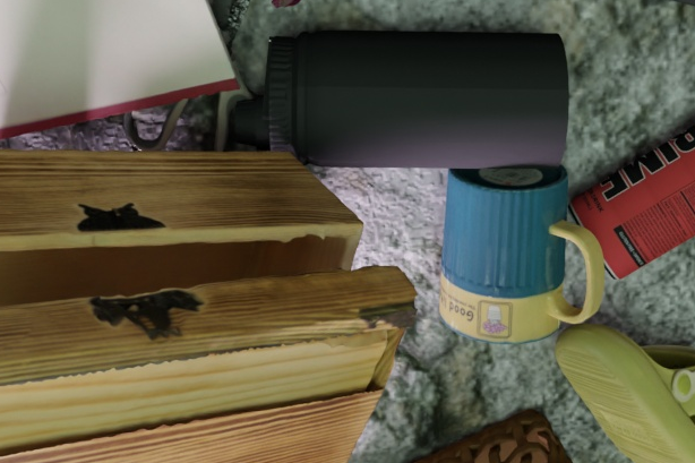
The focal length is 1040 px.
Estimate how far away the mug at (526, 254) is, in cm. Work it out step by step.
Edge pixels: (519, 166), (519, 343)
True size across the line of sight: about 11.6 cm
Apparent size = 343 - 166 = 177 px
Depth = focal length * true size / apparent size = 1040 * 11.6 / 177 = 68.2 cm
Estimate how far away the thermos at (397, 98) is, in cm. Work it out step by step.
Edge pixels: (233, 105), (569, 103)
True size across the line of sight: about 21.0 cm
Apparent size = sqrt((569 - 233)^2 + (105 - 103)^2) = 336 px
Depth = focal length * true size / apparent size = 1040 * 21.0 / 336 = 65.0 cm
